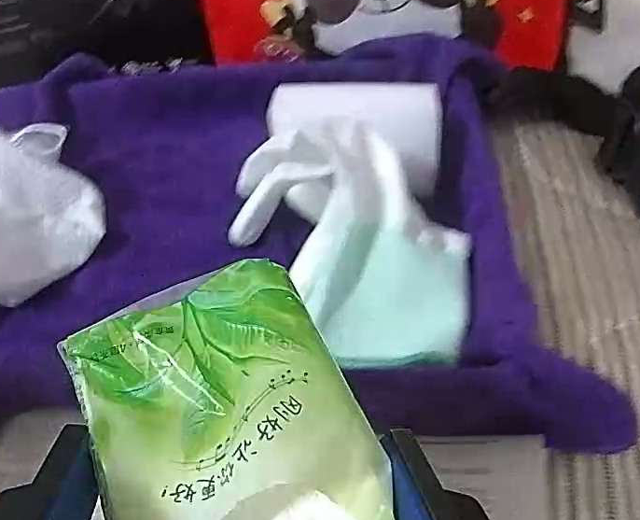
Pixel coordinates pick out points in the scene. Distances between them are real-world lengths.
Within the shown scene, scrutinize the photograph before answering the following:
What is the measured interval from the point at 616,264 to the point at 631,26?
0.135 metres

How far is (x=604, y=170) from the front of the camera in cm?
30.4

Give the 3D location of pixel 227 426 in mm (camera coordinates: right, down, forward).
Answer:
(-17, 31, 104)

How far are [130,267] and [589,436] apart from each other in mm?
222

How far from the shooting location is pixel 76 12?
0.349 metres

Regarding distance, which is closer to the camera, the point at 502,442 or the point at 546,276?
the point at 502,442

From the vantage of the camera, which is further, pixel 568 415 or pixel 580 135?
pixel 580 135

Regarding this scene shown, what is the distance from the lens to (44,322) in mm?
255

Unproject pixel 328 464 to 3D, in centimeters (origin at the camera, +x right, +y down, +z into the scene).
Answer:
(0.2, 3.7, 9.9)

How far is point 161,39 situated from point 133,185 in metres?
0.123

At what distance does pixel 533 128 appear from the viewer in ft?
1.099

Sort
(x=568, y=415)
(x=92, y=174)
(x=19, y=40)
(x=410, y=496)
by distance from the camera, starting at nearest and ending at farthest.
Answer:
(x=410, y=496) → (x=568, y=415) → (x=92, y=174) → (x=19, y=40)

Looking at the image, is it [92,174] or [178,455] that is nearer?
[178,455]

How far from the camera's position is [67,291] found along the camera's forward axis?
10.50 inches

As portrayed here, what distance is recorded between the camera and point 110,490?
0.100 metres

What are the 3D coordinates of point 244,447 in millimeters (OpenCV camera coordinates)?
(-13, 35, 101)

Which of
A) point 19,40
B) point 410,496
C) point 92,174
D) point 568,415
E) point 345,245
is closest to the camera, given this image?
point 410,496

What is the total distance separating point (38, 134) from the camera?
1.054ft

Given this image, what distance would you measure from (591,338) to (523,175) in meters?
0.109

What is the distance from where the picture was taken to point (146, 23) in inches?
14.04

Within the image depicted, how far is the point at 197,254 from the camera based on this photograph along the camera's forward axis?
0.274 metres

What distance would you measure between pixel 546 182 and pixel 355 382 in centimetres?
18.1

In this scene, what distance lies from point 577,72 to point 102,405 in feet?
1.101
